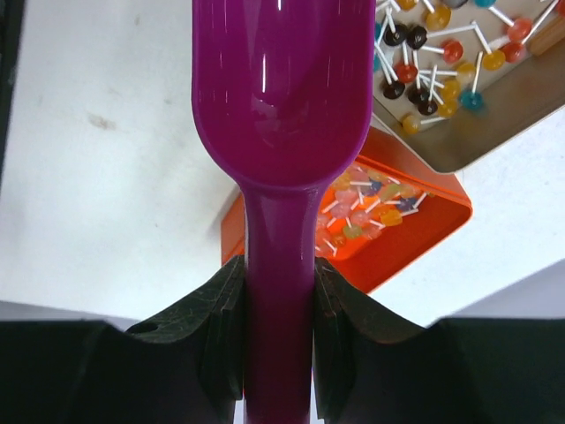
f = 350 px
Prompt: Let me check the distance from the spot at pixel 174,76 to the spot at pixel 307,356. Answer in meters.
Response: ~0.212 meters

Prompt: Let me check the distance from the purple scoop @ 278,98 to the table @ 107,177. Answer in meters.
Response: ~0.255 meters

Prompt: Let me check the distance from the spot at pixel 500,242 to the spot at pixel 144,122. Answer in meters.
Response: ~0.465 meters

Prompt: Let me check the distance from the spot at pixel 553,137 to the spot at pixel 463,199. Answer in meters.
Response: ~0.122 meters

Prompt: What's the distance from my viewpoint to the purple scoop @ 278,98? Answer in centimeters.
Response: ~10.3 centimeters

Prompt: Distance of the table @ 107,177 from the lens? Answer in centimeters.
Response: ~30.7 centimeters

